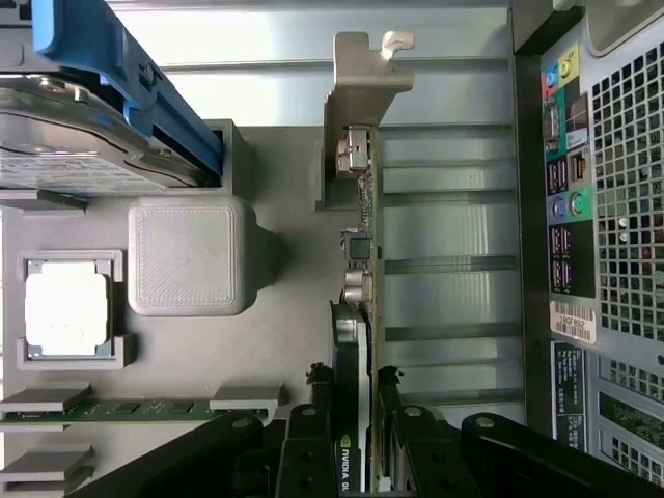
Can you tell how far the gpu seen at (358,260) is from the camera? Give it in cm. 15.7 cm
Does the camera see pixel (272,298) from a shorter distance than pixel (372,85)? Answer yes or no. no
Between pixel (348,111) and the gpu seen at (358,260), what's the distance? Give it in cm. 5.5 cm
